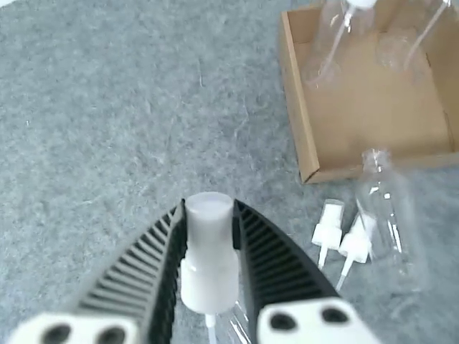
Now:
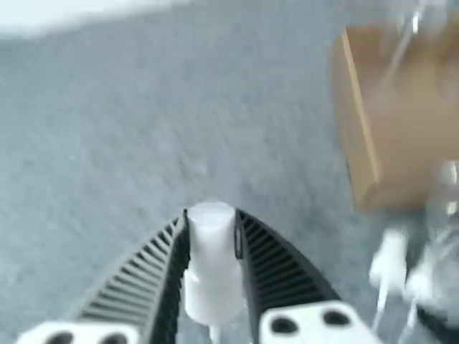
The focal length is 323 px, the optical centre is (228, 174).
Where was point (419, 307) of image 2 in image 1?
[350, 259]
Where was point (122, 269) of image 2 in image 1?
on the gripper
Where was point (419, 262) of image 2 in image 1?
[351, 224]
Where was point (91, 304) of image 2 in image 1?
on the gripper
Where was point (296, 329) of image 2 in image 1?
on the gripper
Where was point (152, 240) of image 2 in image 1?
on the gripper
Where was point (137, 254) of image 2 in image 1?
on the gripper
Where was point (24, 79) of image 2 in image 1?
out of view
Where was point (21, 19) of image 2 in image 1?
out of view
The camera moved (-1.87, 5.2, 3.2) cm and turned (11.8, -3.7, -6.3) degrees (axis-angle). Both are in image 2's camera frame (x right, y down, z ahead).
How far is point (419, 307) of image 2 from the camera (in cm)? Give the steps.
In image 1: (350, 259)
Lens distortion: small
Without the rotation = (350, 259) rotated by (-11.8, 3.7, 6.3) degrees = (371, 355)
Disparity in x = 371 - 419 = -48 px
Pixels from centre = 371 - 228 = 143 px
Depth = (focal length × move right - pixels from centre × move ahead) / disparity = (323 × (-1.87) - 143 × 3.2) / (-48) = (-604.01 - 457.6) / (-48) = -1061.61 / (-48) = 22.1 cm
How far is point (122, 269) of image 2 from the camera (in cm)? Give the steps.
In image 1: it moves with the camera, so can't triangulate
Depth ≈ 9.6 cm
